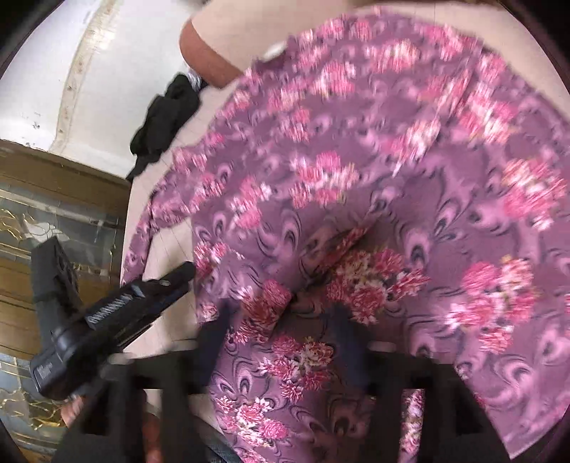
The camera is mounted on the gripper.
In this photo, of the point at column 113, row 220 and the point at column 325, row 421, the one closer to the camera is the point at column 325, row 421.
The estimated depth of the point at column 180, row 372 from the camera is 68mm.
The point at column 176, row 138 has a depth from the camera of 483mm.
Of the point at column 387, row 259 and the point at column 298, row 340, the more distant from the viewpoint is the point at column 298, row 340.
The estimated depth of the point at column 284, row 302 from the camera is 169mm.
